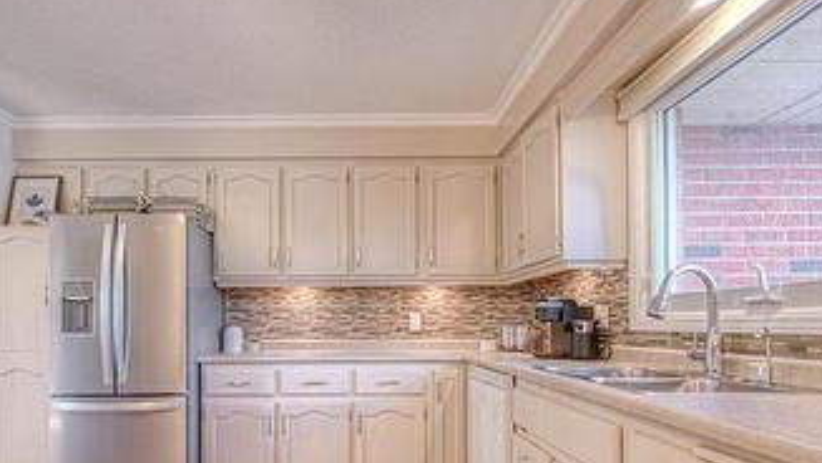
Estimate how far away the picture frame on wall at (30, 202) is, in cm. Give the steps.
Endpoints: (8, 199), (61, 199)
Real size ≈ 32.9 cm
Size in the image = 61 - 8 = 53 px
Focal length ≈ 580 px
Distance = focal length · real size / size in the image = 580 · 32.9 / 53 = 360.0 cm
